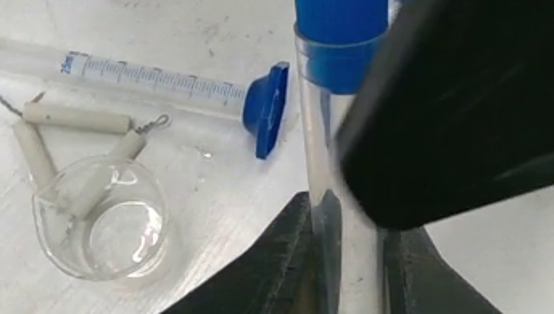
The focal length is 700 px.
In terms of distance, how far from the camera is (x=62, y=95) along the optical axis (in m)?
0.415

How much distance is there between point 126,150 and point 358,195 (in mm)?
345

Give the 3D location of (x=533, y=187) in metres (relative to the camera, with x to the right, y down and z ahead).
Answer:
(0.027, 0.003, 0.070)

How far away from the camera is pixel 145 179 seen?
1.326 ft

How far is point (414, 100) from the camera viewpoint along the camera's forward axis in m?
0.062

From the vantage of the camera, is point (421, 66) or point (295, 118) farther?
point (295, 118)

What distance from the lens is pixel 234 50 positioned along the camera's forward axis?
0.427 metres

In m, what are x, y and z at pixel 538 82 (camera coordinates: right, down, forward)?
(0.024, -0.007, 0.061)

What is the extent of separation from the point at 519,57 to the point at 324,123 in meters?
0.041

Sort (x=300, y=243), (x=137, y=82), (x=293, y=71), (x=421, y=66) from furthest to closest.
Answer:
1. (x=293, y=71)
2. (x=137, y=82)
3. (x=300, y=243)
4. (x=421, y=66)

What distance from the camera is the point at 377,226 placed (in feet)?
0.242

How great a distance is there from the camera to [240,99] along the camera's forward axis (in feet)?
1.371

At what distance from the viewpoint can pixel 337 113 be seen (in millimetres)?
95

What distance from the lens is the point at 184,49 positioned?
427 mm

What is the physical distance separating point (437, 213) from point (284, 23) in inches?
14.66

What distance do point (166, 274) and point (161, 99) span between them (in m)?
0.100

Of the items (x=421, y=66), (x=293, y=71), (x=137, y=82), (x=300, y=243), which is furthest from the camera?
(x=293, y=71)

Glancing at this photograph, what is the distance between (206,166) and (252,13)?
0.100m

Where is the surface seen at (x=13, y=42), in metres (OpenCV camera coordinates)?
(-0.147, -0.066, 0.420)

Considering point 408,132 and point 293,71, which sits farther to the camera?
point 293,71

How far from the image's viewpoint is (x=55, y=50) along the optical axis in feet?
1.368

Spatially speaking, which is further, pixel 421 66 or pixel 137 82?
pixel 137 82
